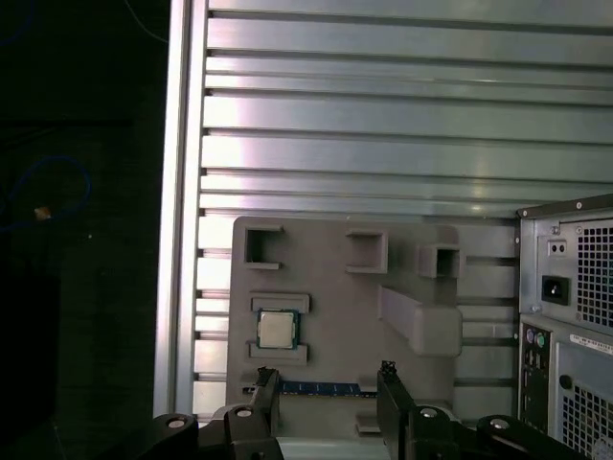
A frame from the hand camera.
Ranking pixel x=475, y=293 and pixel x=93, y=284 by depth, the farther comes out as pixel x=93, y=284.
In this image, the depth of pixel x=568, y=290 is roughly 31.9 centimeters.
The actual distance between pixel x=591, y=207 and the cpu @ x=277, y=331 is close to 27.0 centimeters.
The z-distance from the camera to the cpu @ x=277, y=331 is 34.5 centimeters.
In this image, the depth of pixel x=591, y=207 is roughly 27.8 centimeters.
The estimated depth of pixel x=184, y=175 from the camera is 37.4 centimeters.
